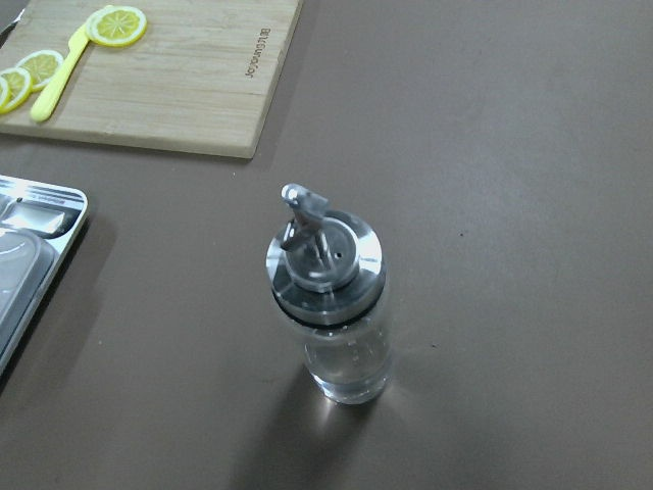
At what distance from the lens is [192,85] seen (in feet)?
1.541

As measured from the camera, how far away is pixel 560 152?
1.347ft

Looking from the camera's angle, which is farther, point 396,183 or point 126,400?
point 396,183

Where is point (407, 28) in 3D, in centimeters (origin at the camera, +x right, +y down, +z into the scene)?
(8.5, -22.8, 49.9)

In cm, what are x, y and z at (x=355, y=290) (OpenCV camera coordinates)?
(1.2, 2.0, 19.8)

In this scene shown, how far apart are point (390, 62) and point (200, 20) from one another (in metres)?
0.213

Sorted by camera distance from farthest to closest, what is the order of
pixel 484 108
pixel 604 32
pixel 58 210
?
pixel 604 32 > pixel 484 108 > pixel 58 210

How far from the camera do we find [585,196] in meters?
0.389

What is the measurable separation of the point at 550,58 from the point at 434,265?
10.02 inches

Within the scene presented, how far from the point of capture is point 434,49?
1.580 feet

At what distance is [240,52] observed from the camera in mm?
483

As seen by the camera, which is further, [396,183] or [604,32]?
[604,32]

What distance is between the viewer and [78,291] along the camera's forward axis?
395 millimetres

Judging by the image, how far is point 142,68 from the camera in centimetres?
48.8

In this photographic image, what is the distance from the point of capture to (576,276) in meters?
0.359

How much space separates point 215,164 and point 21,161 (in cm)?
20.1

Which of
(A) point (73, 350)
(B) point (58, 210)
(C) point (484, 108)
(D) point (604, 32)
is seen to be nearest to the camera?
(A) point (73, 350)

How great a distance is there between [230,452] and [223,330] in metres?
0.088

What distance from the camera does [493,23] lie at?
490 millimetres

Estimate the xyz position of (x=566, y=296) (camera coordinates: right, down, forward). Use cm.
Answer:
(17.8, 4.0, 35.2)

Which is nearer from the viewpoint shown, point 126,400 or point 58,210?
point 126,400

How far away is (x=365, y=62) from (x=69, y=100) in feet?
0.994

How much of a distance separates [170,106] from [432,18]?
0.287 meters
